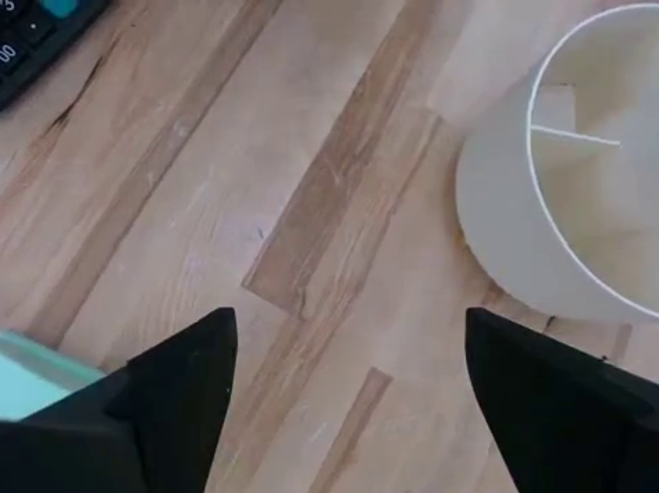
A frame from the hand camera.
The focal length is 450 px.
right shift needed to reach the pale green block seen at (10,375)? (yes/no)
No

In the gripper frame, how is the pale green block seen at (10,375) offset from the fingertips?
14.6 cm left / 6.5 cm down / 7.2 cm forward

